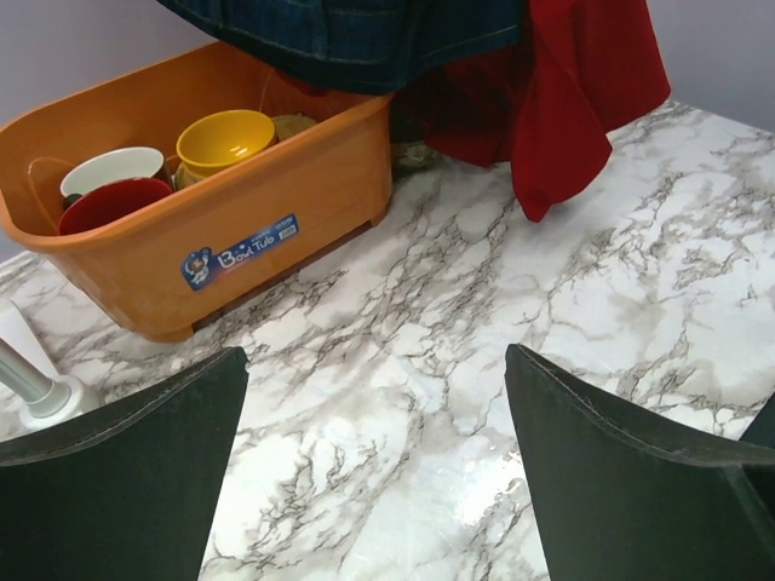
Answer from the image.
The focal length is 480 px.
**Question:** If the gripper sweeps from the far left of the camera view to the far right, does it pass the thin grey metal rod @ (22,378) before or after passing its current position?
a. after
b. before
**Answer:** b.

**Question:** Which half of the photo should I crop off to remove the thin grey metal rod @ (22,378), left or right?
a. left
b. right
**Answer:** a.

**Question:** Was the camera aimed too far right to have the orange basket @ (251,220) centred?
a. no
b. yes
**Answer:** b.

